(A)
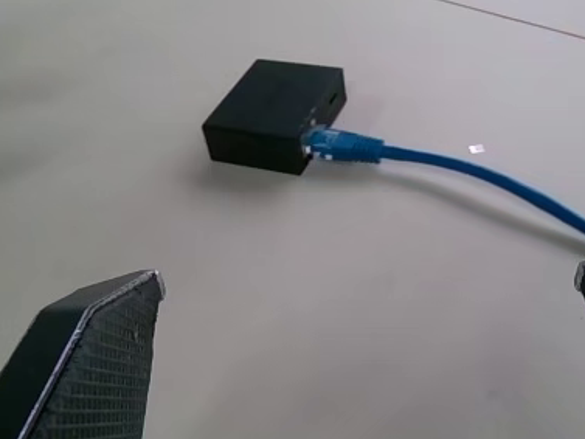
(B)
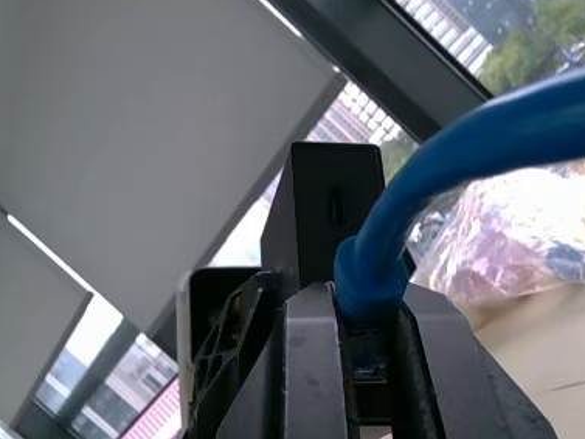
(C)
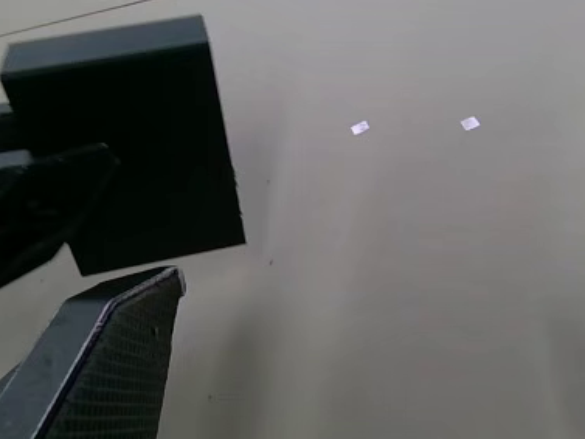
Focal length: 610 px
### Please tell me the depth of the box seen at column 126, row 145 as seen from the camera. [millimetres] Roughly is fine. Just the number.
122

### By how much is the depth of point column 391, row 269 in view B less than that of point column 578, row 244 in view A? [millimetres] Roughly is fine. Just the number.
115

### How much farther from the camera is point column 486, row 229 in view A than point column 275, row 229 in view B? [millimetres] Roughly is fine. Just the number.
58

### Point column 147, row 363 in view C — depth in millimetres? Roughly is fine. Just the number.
85

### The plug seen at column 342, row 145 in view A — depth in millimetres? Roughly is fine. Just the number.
239

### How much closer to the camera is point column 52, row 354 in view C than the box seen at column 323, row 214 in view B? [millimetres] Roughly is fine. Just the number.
63

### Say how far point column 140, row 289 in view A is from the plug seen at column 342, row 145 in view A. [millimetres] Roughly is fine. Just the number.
157

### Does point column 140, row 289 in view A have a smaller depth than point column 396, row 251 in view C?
Yes

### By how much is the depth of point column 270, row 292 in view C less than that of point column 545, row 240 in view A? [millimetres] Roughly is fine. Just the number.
46

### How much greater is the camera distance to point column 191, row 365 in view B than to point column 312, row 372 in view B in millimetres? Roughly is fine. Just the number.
131

